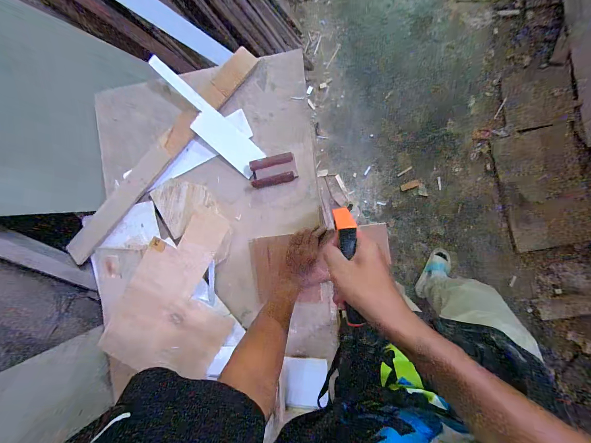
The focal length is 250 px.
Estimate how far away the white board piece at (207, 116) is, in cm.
59.4
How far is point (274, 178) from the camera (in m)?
0.568
